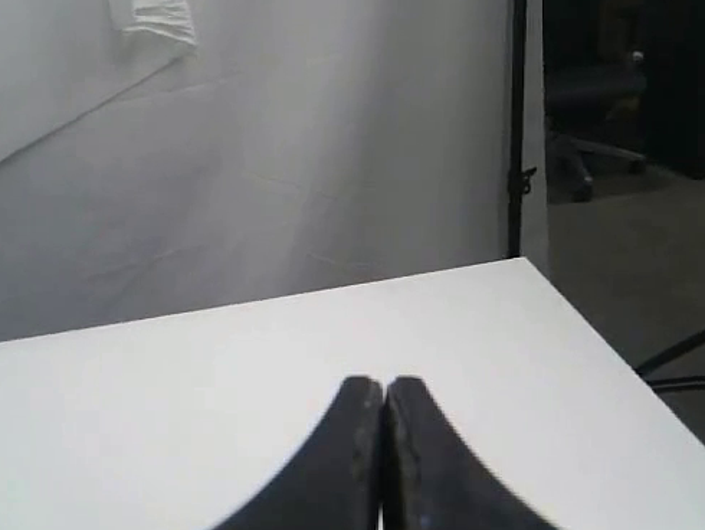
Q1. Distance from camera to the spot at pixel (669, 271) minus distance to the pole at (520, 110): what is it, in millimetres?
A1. roughly 1160 mm

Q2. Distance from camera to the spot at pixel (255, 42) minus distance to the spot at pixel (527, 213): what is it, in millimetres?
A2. roughly -212 mm

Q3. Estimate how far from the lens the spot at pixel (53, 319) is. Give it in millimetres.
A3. roughly 1125 mm

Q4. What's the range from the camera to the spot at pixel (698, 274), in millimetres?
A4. roughly 2226 mm

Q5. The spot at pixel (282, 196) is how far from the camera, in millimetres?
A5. roughly 1117 mm

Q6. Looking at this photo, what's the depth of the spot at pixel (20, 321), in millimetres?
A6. roughly 1114 mm

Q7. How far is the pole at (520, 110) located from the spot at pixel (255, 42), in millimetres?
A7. roughly 416 mm

